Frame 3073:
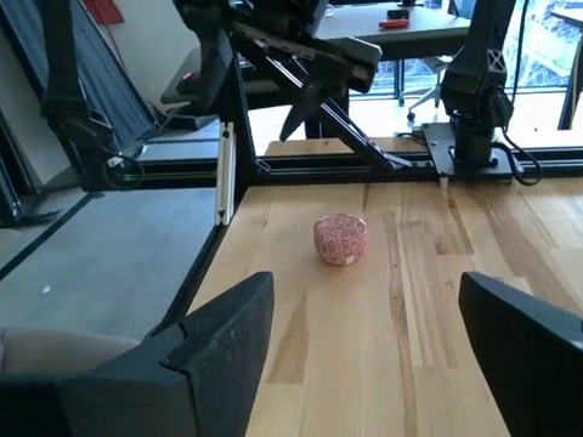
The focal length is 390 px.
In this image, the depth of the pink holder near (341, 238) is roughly 43.9 cm.
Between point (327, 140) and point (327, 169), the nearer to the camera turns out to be point (327, 169).
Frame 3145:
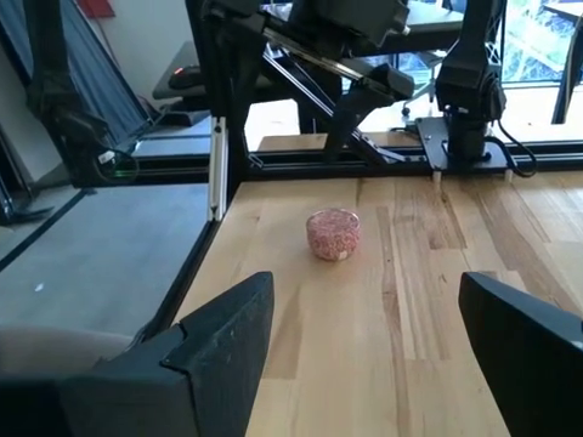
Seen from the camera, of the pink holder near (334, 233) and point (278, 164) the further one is point (278, 164).
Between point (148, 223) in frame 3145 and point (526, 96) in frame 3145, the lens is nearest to point (148, 223) in frame 3145.
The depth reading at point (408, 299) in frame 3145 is 39.2 cm.
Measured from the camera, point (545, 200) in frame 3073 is 51.3 cm away.
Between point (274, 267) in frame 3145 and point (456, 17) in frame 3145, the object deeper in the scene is point (456, 17) in frame 3145.
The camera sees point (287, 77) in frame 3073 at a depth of 55.4 cm.
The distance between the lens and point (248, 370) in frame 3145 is 8.6 cm.
